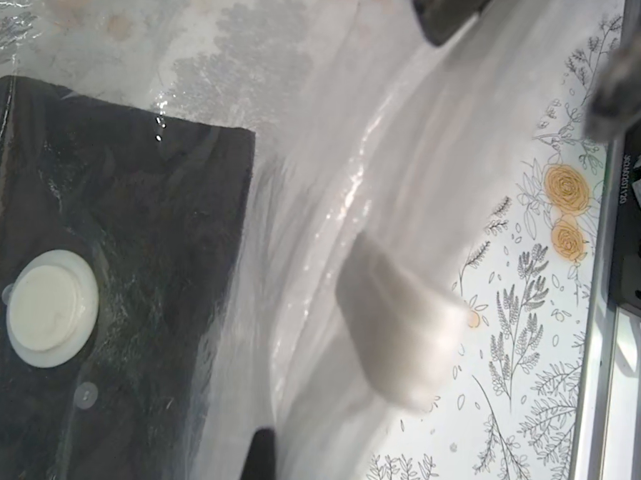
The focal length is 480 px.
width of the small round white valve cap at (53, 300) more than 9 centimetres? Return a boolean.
false
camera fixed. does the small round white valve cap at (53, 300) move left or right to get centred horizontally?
right
